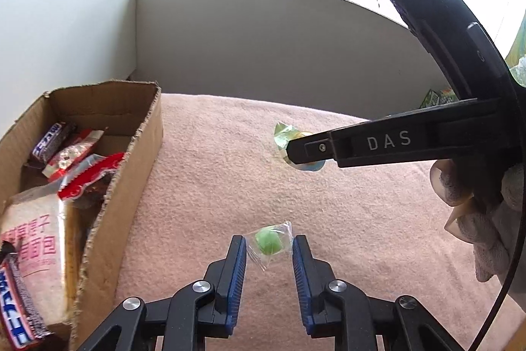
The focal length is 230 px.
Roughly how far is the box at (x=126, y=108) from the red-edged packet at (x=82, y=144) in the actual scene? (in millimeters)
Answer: 63 millimeters
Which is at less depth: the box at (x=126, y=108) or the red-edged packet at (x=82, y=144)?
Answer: the red-edged packet
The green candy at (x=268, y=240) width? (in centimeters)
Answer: 1.6 centimeters
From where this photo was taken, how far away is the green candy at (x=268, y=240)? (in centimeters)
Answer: 15.6 centimeters
